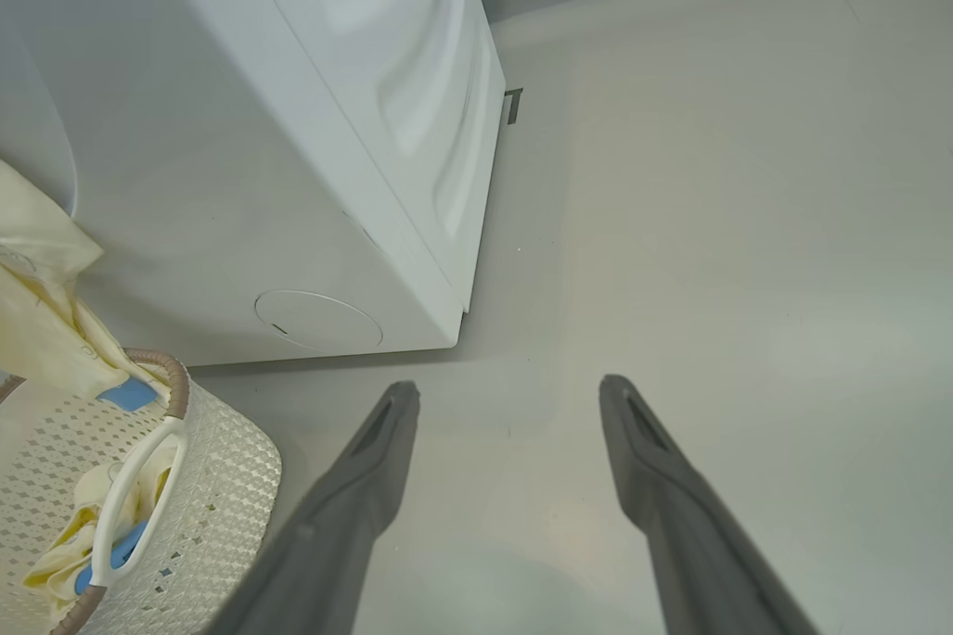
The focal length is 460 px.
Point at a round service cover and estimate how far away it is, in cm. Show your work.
Pixel: (319, 320)
Endpoints: (255, 305), (382, 339)
Span in pixels = sqrt((382 - 255)^2 + (339 - 305)^2) = 131 px
Actual span: about 10.9 cm
Depth = focal length * actual span / span in pixels = 460 * 10.9 / 131 = 38.3 cm
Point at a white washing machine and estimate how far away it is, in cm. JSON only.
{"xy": [288, 186], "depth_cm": 26.2}
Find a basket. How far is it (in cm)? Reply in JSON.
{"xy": [223, 472], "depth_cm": 36.0}
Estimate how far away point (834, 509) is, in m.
0.296
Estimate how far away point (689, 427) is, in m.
0.348
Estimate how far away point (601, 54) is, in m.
0.648
